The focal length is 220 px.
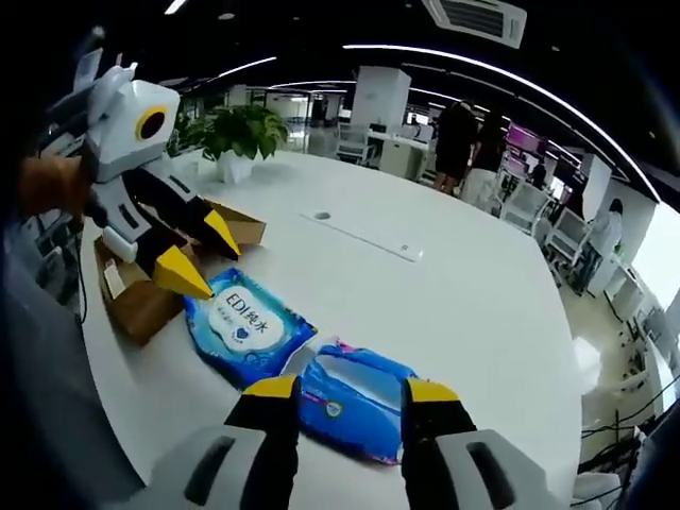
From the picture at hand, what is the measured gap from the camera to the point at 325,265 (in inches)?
15.67

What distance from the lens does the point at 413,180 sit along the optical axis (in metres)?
3.096

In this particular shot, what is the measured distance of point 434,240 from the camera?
0.531 metres

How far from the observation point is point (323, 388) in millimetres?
180

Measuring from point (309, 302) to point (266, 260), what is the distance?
127 millimetres

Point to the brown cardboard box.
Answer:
[138,303]

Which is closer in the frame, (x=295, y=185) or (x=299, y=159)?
(x=295, y=185)

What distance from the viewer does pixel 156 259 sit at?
0.107 m

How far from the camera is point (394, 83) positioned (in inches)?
146.21

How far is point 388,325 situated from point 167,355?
31.8 cm

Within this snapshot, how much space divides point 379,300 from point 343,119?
5.959 metres

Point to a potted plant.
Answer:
(235, 134)

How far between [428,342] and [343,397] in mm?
172

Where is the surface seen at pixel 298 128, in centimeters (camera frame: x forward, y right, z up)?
(479.1, -134.3, 375.0)

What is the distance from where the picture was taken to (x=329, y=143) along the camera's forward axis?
4.351 metres

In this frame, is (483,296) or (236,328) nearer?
(236,328)

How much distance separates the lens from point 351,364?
19.5 cm

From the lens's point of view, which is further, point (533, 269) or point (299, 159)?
point (299, 159)

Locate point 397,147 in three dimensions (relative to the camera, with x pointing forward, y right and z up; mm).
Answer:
(2674, 650, 1729)
